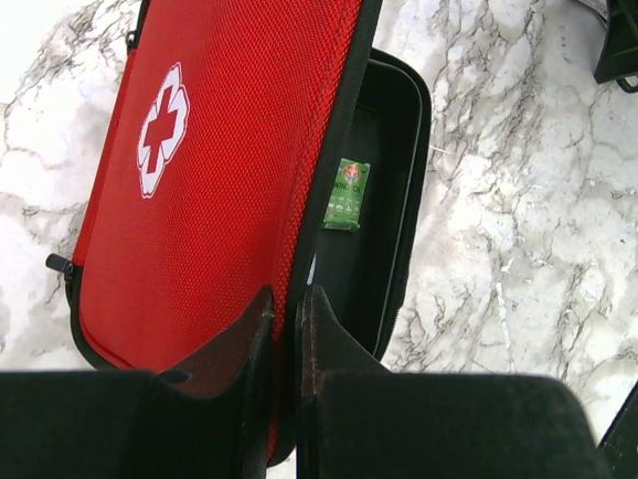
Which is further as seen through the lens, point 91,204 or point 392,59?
point 91,204

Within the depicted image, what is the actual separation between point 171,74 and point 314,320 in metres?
0.166

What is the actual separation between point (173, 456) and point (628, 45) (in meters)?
0.514

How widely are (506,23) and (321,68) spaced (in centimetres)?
40.2

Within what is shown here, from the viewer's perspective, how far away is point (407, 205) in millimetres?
327

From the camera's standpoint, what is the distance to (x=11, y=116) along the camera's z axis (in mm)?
370

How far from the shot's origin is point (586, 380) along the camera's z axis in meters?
0.423

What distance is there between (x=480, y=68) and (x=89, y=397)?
1.583 ft

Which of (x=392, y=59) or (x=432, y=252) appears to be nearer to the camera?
(x=392, y=59)

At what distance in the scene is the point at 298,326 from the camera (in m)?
0.107

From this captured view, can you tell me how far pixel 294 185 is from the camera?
0.137m

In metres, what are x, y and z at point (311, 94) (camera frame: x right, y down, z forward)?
(-0.002, -0.047, 0.141)

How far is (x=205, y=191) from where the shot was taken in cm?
16.9

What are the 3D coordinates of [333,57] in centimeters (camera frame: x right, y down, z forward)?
(0.5, -5.8, 13.8)

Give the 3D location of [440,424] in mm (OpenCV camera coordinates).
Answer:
(9, 14, 32)

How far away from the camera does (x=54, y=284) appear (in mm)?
361

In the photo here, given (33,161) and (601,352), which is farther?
(601,352)

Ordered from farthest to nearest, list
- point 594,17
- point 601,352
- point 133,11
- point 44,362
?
point 594,17 > point 601,352 > point 133,11 > point 44,362

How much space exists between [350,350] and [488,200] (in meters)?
0.377

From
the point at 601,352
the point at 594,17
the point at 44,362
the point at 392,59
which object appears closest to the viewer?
the point at 392,59

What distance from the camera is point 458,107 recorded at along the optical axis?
432mm

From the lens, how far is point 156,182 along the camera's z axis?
20.5 cm

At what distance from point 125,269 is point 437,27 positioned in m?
0.384
